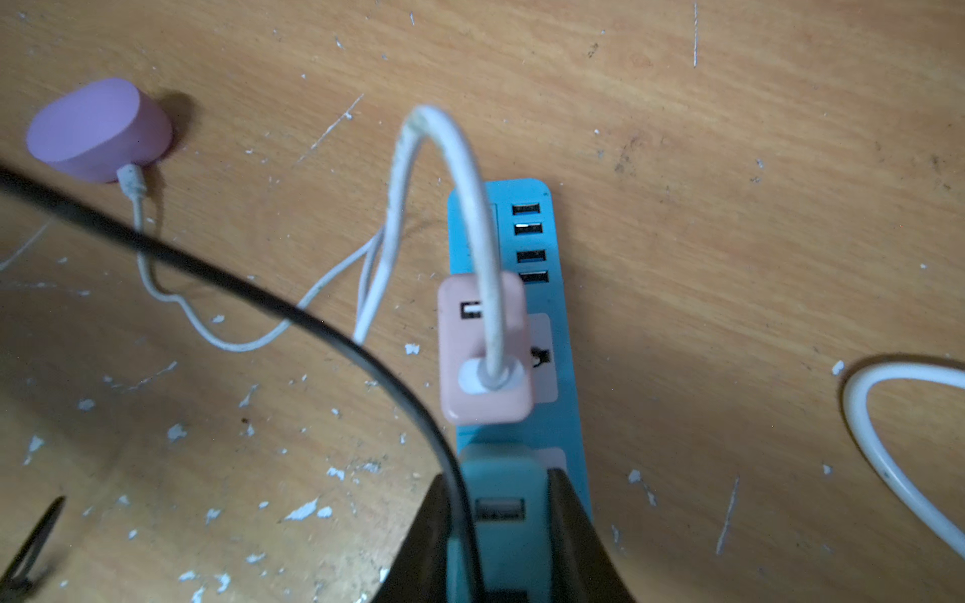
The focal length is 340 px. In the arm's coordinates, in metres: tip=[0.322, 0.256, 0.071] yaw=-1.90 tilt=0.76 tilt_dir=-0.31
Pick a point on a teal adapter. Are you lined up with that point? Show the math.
Teal adapter: at (499, 526)
Where the gripper would land if lowered straight down: (490, 491)
Error right in the picture ~ 0.002 m
Error up in the picture ~ -0.003 m
Picture right, in the arm's axes = (cos(yaw), sin(yaw)) = (cos(-1.90), sin(-1.90)) = (-0.323, -0.946)
Picture up, in the arm's axes = (-sin(yaw), cos(yaw)) = (0.946, -0.323)
Move = error right * picture right + error up * picture up = 0.002 * (-0.323, -0.946) + (-0.003) * (0.946, -0.323) = (-0.003, -0.001) m
New position = tip + move = (0.322, 0.256) + (-0.003, -0.001) = (0.319, 0.255) m
Distance to move = sqrt((-0.003)**2 + (-0.001)**2) = 0.003 m
Lined up (within 0.02 m)? 0.003 < 0.02, so yes
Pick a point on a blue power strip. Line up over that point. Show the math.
Blue power strip: at (554, 292)
Where the gripper would land if lowered straight down: (490, 491)
Error right in the picture ~ 0.025 m
Error up in the picture ~ 0.065 m
Picture right, in the arm's axes = (cos(yaw), sin(yaw)) = (cos(-1.90), sin(-1.90)) = (-0.323, -0.946)
Picture up, in the arm's axes = (-sin(yaw), cos(yaw)) = (0.946, -0.323)
Move = error right * picture right + error up * picture up = 0.025 * (-0.323, -0.946) + 0.065 * (0.946, -0.323) = (0.053, -0.045) m
New position = tip + move = (0.322, 0.256) + (0.053, -0.045) = (0.375, 0.211) m
Distance to move = sqrt(0.053**2 + (-0.045)**2) = 0.070 m
Already lined up (within 0.02 m)? 0.070 >= 0.02, so no
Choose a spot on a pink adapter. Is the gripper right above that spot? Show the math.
Pink adapter: at (470, 334)
Where the gripper would land if lowered straight down: (490, 491)
Error right in the picture ~ -0.006 m
Error up in the picture ~ 0.038 m
Picture right, in the arm's axes = (cos(yaw), sin(yaw)) = (cos(-1.90), sin(-1.90)) = (-0.323, -0.946)
Picture up, in the arm's axes = (-sin(yaw), cos(yaw)) = (0.946, -0.323)
Move = error right * picture right + error up * picture up = -0.006 * (-0.323, -0.946) + 0.038 * (0.946, -0.323) = (0.038, -0.007) m
New position = tip + move = (0.322, 0.256) + (0.038, -0.007) = (0.360, 0.249) m
Distance to move = sqrt(0.038**2 + (-0.007)**2) = 0.039 m
Lined up (within 0.02 m)? 0.039 >= 0.02, so no
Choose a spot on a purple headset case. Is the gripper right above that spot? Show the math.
Purple headset case: at (100, 130)
Where the gripper would land if lowered straight down: (490, 491)
Error right in the picture ~ -0.210 m
Error up in the picture ~ 0.151 m
Picture right, in the arm's axes = (cos(yaw), sin(yaw)) = (cos(-1.90), sin(-1.90)) = (-0.323, -0.946)
Picture up, in the arm's axes = (-sin(yaw), cos(yaw)) = (0.946, -0.323)
Move = error right * picture right + error up * picture up = -0.210 * (-0.323, -0.946) + 0.151 * (0.946, -0.323) = (0.211, 0.150) m
New position = tip + move = (0.322, 0.256) + (0.211, 0.150) = (0.533, 0.406) m
Distance to move = sqrt(0.211**2 + 0.150**2) = 0.259 m
Lined up (within 0.02 m)? 0.259 >= 0.02, so no
